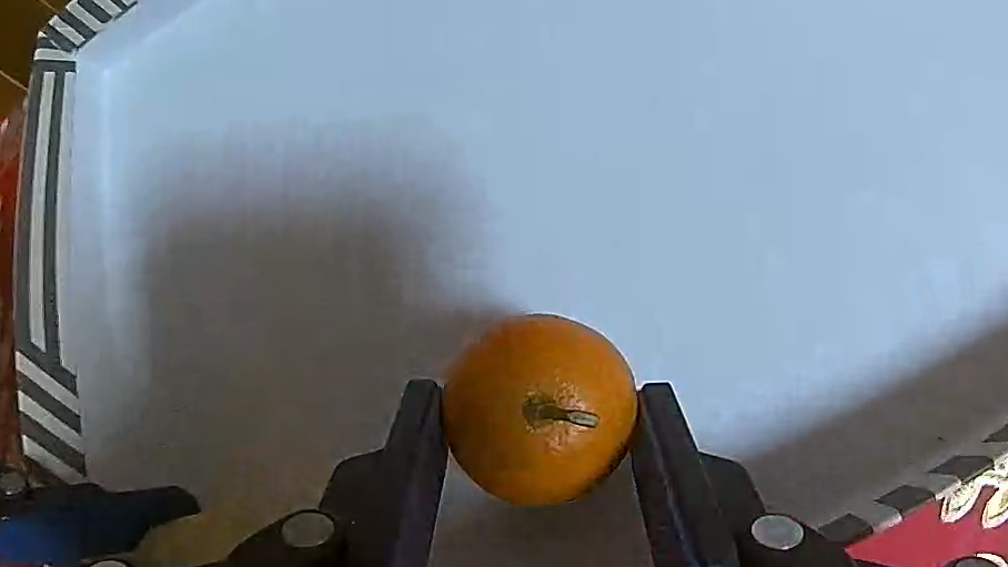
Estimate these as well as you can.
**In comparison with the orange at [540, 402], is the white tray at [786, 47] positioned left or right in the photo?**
right

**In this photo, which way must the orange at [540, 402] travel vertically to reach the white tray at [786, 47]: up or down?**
up

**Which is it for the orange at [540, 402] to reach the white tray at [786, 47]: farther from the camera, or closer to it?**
farther

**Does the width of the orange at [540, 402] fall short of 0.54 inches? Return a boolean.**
false

